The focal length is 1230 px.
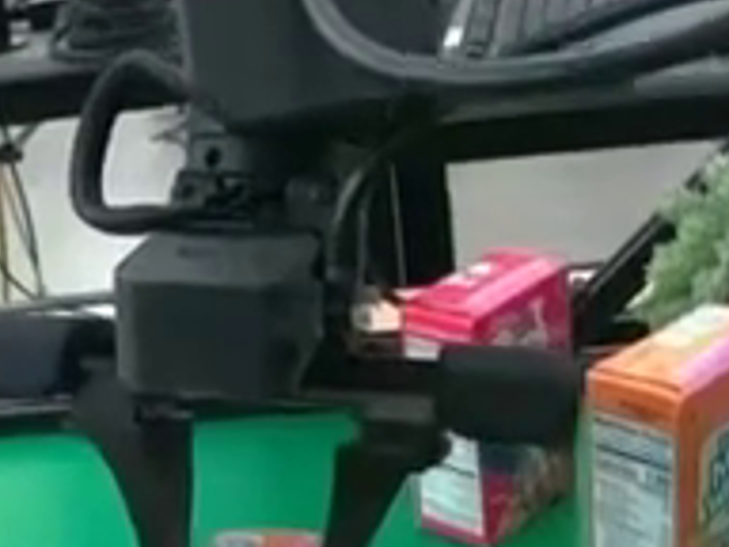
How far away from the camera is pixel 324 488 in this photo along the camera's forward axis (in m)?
0.666

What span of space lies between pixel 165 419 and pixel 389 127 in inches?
4.47

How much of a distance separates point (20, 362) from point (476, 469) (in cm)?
26.8

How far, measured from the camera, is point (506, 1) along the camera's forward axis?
1.325 metres

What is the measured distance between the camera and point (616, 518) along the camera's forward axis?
0.510 m

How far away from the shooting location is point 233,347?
0.315 m

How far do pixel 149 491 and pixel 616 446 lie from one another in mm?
199

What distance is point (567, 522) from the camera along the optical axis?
2.021ft

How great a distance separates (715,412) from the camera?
488mm

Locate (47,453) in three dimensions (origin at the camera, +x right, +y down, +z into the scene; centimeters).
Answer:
(-19.5, 11.0, 73.2)

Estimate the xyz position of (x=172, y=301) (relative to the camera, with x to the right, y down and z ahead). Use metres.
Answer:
(-0.050, 0.007, 0.316)

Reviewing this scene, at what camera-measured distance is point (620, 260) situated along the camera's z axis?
71.9 centimetres

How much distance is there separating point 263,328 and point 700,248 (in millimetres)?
378

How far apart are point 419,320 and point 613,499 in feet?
0.386

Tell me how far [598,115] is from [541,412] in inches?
30.54

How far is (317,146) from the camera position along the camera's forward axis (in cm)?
36.2

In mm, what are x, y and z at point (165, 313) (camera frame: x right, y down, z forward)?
(-52, 10, 317)

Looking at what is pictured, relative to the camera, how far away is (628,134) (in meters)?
1.114
